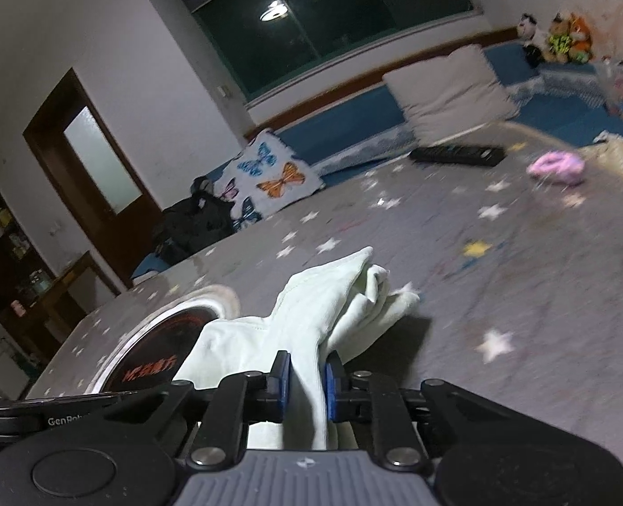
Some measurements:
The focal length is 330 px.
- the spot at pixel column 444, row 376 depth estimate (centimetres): 17.7
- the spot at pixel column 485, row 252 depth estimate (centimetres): 24.8
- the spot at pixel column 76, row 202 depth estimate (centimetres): 237.4
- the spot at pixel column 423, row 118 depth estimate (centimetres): 153.7
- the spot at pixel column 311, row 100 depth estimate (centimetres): 209.7
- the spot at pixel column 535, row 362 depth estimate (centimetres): 14.9
